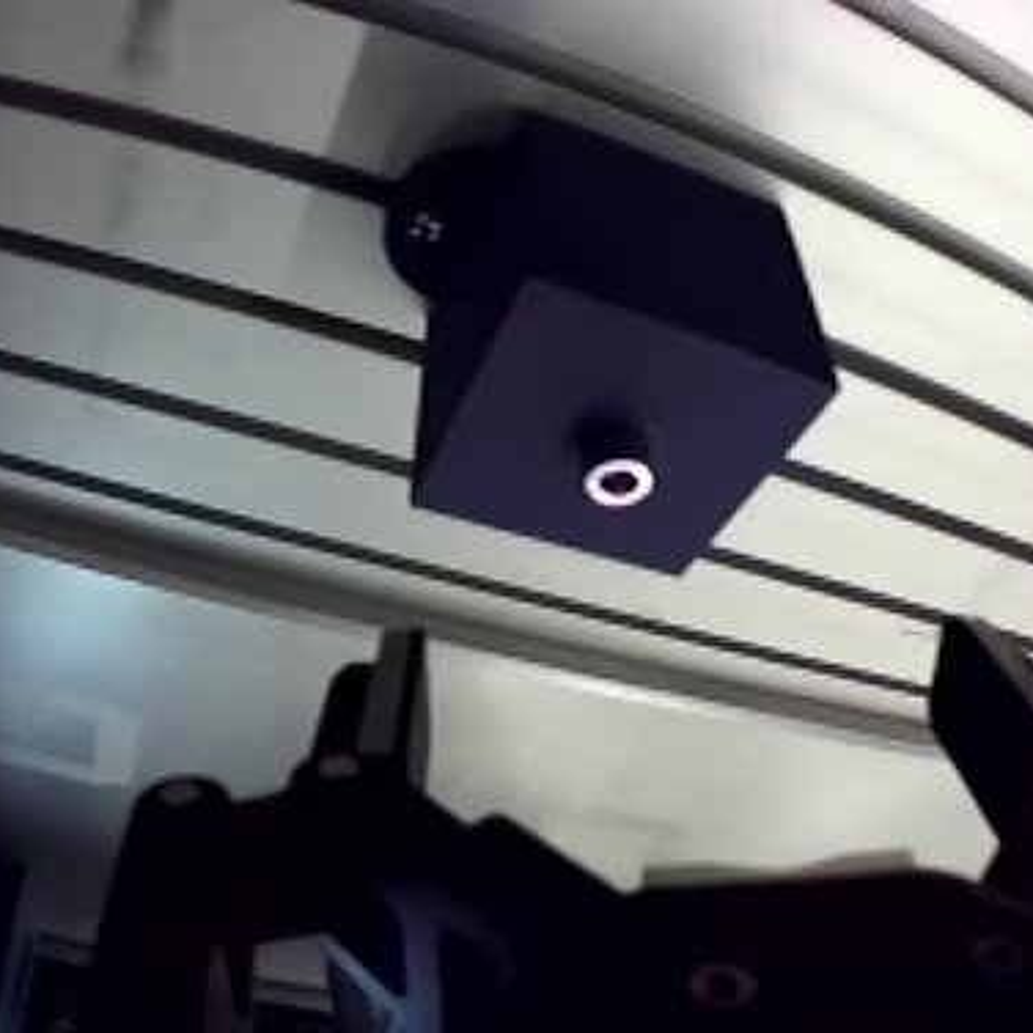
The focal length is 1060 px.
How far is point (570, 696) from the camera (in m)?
0.438
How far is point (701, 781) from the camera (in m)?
0.502
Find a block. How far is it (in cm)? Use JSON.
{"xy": [608, 342], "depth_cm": 21.3}
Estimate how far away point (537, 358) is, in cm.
21.7
